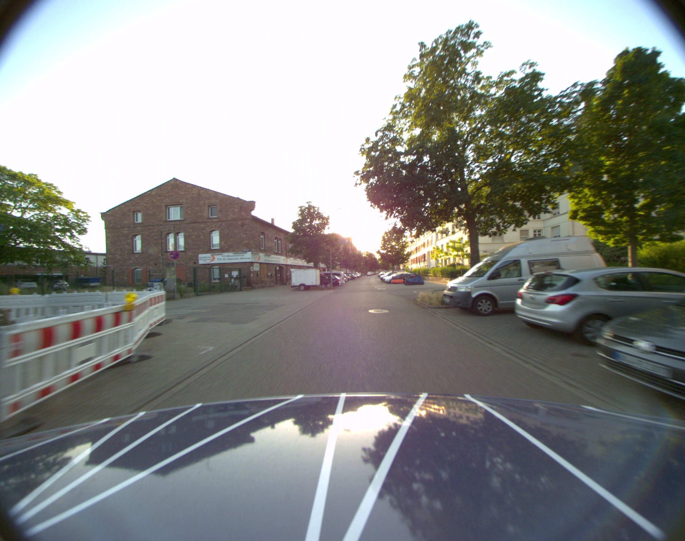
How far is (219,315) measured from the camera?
1042cm

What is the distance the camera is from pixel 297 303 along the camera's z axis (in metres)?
14.0

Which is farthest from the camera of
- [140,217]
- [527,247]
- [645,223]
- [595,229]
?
[140,217]

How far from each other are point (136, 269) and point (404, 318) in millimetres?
31514

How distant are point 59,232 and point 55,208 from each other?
3052 mm

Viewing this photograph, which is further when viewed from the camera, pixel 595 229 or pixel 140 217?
pixel 140 217

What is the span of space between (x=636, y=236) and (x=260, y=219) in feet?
89.1

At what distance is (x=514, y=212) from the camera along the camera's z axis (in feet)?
36.2

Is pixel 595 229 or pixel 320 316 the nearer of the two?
pixel 320 316

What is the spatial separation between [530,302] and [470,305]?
2380 mm

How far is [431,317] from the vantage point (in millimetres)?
9092

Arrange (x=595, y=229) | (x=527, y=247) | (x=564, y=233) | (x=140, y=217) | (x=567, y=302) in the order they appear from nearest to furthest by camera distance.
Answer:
(x=567, y=302)
(x=527, y=247)
(x=595, y=229)
(x=140, y=217)
(x=564, y=233)

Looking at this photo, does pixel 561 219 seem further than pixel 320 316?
Yes

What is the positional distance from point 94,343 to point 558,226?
143ft

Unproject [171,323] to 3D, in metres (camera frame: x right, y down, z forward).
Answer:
(-6.34, 1.86, 8.84)

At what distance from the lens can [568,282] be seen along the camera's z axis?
4.82m

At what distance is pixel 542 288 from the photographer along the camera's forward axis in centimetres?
571

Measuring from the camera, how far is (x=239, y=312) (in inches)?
439

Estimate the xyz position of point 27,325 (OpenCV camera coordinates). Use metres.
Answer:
(-10.76, 1.76, 8.19)

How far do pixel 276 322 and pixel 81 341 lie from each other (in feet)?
17.9

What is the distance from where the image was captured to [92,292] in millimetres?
16624

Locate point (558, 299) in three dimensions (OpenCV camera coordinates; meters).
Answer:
(4.28, 0.52, 4.79)

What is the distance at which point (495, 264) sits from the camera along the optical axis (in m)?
8.16
